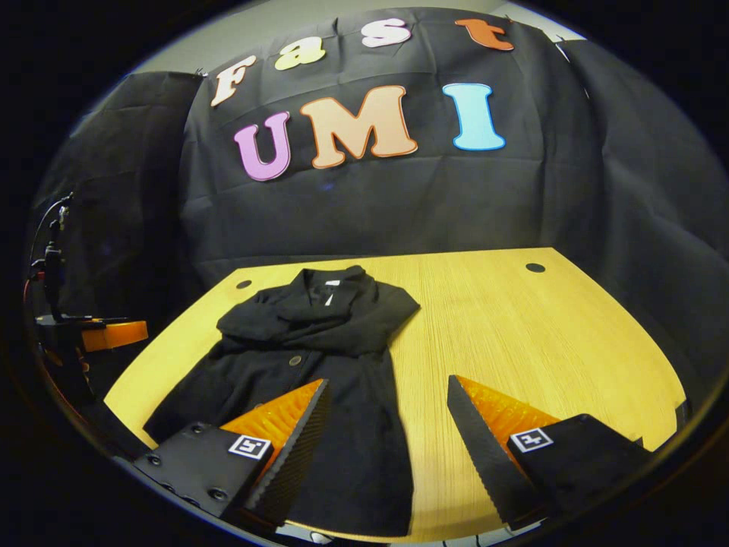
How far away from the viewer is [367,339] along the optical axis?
14.51 inches

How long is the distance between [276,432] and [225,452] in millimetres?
30

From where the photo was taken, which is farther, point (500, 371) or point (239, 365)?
point (239, 365)

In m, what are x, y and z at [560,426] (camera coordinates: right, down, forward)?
(0.076, 0.066, 0.056)

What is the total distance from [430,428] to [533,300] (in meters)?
0.36

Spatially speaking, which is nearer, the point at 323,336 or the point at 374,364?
the point at 374,364

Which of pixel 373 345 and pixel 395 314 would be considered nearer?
pixel 373 345

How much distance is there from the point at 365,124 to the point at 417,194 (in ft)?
1.07

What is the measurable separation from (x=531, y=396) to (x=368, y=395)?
0.689 ft

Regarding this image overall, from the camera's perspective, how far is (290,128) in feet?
2.47

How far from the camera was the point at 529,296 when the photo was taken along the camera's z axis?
43.2 cm

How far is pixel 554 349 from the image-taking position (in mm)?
283

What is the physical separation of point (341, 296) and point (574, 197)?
2.669 feet

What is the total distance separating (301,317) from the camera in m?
0.41

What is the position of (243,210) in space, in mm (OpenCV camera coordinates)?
(-512, -315, 944)

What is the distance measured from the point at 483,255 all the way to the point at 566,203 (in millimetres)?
383

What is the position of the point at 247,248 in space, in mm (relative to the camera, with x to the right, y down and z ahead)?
(-517, -138, 1018)

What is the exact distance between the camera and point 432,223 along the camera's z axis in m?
0.80

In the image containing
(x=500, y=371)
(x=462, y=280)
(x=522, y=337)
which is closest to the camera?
(x=500, y=371)

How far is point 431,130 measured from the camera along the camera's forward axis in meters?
0.66

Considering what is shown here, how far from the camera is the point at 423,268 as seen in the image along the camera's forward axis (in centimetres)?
64.6

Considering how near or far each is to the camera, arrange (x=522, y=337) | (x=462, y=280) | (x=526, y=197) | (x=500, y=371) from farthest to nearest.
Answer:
(x=526, y=197)
(x=462, y=280)
(x=522, y=337)
(x=500, y=371)

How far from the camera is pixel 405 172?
0.75m
